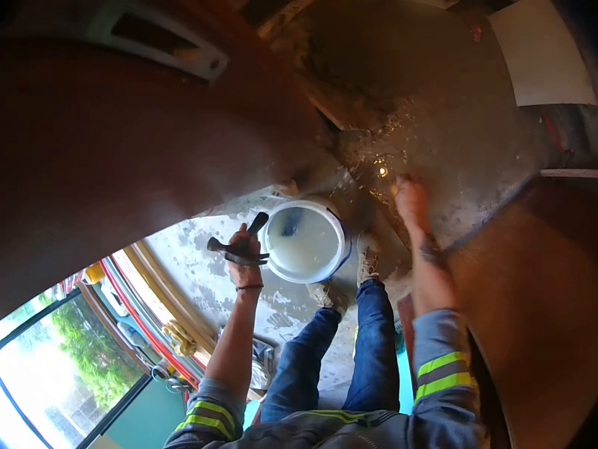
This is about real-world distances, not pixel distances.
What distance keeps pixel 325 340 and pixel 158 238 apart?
117.6 centimetres

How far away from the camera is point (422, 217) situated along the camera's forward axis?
0.474 m

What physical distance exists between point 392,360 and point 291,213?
57.6cm

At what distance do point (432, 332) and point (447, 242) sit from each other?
2.961ft

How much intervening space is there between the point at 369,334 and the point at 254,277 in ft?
1.191

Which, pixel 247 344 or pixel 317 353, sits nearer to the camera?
pixel 247 344

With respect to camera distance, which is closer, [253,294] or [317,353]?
[253,294]

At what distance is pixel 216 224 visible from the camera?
114.4 cm

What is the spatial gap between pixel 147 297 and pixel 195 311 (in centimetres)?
37.4

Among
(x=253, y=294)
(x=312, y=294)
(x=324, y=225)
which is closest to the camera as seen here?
(x=253, y=294)

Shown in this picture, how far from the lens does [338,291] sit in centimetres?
105.6

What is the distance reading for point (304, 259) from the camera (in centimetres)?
84.8

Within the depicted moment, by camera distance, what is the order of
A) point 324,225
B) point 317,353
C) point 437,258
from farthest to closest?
point 324,225 > point 317,353 > point 437,258

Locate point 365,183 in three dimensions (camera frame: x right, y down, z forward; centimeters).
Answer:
(30.3, -18.5, 100.3)

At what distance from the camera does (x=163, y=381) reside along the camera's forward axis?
1.464 metres

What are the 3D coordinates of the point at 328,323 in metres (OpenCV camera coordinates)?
(0.118, 0.381, 0.834)

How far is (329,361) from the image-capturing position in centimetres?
123.5

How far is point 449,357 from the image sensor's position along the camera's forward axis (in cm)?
21.8

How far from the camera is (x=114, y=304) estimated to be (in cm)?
148.2

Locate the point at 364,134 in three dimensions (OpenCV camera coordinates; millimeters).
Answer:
(293, -398, 933)

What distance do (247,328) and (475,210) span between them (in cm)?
112.0

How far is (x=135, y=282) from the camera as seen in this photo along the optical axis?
1291 millimetres
